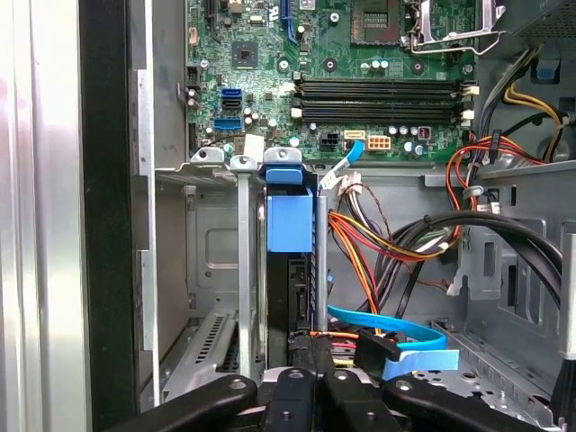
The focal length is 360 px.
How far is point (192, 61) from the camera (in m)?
0.294
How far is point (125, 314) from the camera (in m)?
0.147
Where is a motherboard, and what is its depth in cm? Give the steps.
Location: (310, 76)
Endpoints: (187, 81), (472, 81)
Size in pixels = 472 − 187 = 285 px
Physical size ≈ 23.6 cm
Depth = focal length × physical size / size in pixels = 360 × 23.6 / 285 = 29.8 cm
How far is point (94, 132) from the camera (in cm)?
14.2
